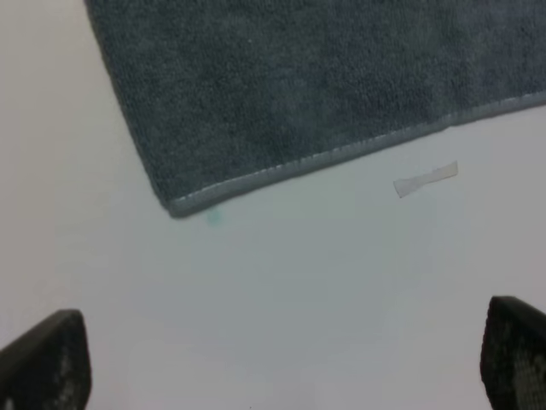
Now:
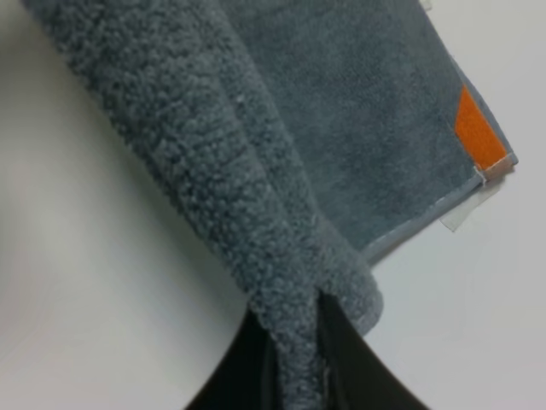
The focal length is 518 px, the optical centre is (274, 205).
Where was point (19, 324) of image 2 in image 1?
out of view
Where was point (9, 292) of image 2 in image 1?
out of view
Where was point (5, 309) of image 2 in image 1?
out of view
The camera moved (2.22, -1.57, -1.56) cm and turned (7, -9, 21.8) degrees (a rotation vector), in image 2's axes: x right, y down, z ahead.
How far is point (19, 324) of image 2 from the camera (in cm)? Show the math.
Match in image 1: out of view, so can't triangulate
Estimated depth ≈ 26.3 cm
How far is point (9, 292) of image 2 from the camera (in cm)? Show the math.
Match in image 1: out of view, so can't triangulate
Estimated depth ≈ 26.4 cm
